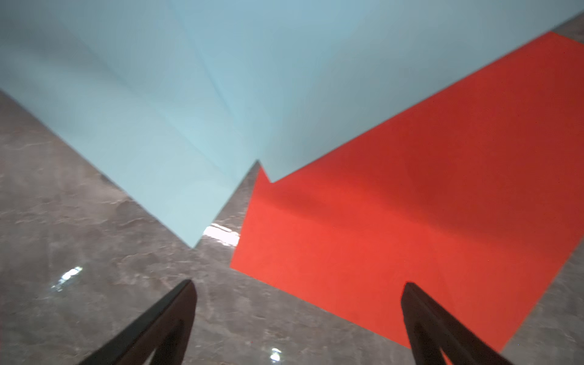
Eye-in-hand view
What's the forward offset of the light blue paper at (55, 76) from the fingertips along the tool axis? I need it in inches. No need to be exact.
3 in
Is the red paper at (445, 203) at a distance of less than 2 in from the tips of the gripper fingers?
nope
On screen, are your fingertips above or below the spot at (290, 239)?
below
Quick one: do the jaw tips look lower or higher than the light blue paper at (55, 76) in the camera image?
lower
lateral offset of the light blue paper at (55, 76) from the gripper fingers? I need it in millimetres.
left by 162 mm
